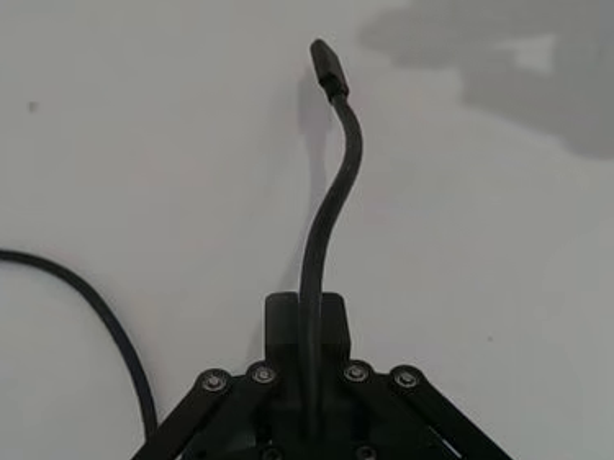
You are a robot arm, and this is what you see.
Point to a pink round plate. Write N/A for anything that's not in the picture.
N/A

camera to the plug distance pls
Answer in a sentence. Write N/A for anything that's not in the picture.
The range from the camera to the plug is 25.2 centimeters.

